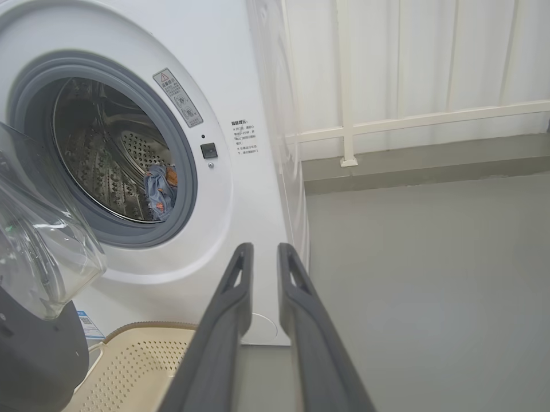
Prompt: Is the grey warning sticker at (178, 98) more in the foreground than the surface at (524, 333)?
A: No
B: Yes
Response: B

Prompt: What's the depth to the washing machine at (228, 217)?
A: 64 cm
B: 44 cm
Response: B

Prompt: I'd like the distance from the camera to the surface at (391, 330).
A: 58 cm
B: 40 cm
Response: A

